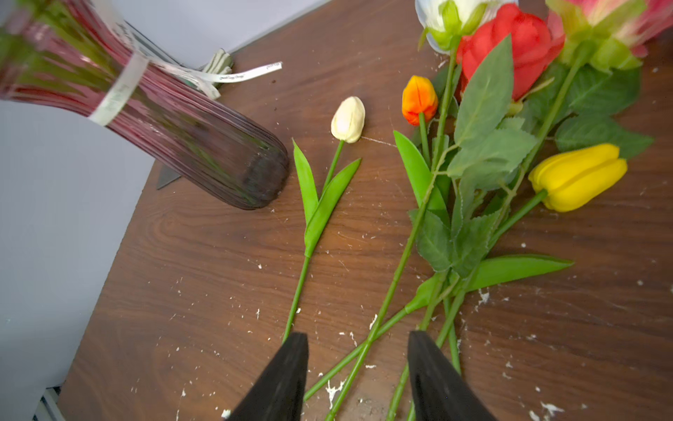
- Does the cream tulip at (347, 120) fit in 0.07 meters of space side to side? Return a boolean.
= true
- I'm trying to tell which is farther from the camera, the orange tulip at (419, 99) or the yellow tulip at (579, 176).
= orange tulip
